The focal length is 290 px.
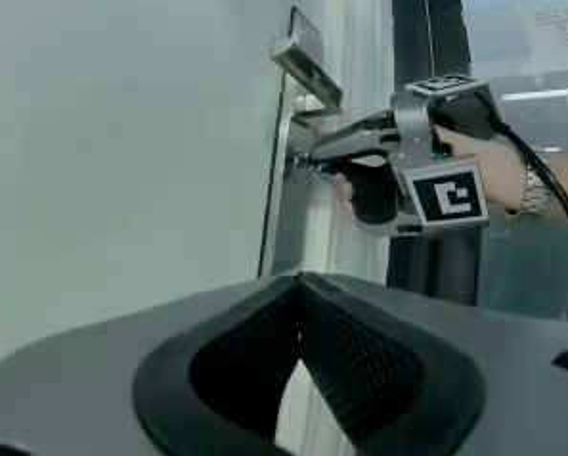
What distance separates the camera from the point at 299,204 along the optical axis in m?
0.340

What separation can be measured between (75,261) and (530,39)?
96.5 centimetres

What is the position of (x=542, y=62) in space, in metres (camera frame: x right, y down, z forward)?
(0.659, -0.360, 0.489)

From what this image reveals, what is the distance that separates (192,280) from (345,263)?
22.0 cm

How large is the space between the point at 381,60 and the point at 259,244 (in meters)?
0.375

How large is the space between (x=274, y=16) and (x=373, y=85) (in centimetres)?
21.4

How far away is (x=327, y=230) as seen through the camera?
36.9 cm

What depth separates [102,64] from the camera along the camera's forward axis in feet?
0.472

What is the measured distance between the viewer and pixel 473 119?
0.230 meters

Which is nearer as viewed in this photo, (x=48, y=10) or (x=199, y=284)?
(x=48, y=10)

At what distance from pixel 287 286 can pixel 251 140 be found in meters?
0.195

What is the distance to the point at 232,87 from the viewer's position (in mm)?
238

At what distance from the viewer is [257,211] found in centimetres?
29.4

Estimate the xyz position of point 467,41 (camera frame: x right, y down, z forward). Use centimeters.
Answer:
(51.6, -47.7, 59.0)

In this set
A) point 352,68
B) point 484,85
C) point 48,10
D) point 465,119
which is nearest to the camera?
point 48,10

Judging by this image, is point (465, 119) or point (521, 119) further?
point (521, 119)

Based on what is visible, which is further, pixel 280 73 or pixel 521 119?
pixel 521 119

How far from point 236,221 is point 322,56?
0.261m

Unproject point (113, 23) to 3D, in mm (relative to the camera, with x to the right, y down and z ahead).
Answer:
(-116, -125, 140)

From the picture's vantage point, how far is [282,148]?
11.90 inches

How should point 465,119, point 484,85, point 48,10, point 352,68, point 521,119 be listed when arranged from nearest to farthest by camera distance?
point 48,10 < point 484,85 < point 465,119 < point 352,68 < point 521,119

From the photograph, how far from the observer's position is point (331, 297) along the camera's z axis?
0.099 m

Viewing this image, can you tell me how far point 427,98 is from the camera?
215 millimetres
